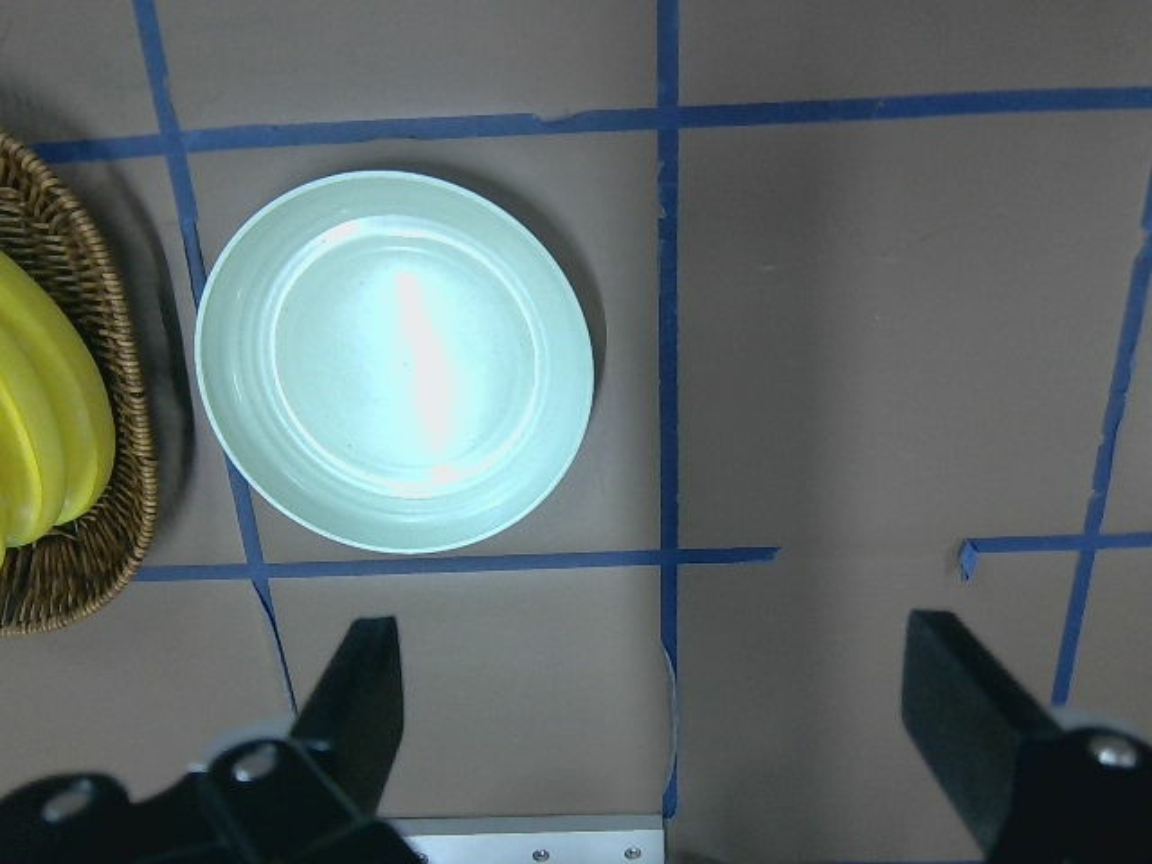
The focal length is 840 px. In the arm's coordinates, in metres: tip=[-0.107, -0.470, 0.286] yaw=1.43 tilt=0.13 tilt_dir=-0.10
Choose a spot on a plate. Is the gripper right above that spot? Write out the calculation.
Plate: pixel (393, 351)
Going straight down, the gripper lands at: (620, 318)
Gap right in the image ≈ -0.117 m
Gap up in the image ≈ -0.015 m
Image right, in the arm's axes = (cos(yaw), sin(yaw)) = (cos(1.43), sin(1.43)) = (0.140, 0.990)
Image up, in the arm's axes = (-sin(yaw), cos(yaw)) = (-0.990, 0.140)
Move = gap right × image right + gap up × image up = -0.117 × (0.140, 0.990) + (-0.015) × (-0.990, 0.140) = (-0.002, -0.118) m
New position = tip + move = (-0.107, -0.470) + (-0.002, -0.118) = (-0.109, -0.588) m
Length of the move = √((-0.002)² + (-0.118)²) = 0.118 m
Lined up (within 0.02 m)? 0.118 ≥ 0.02, so no
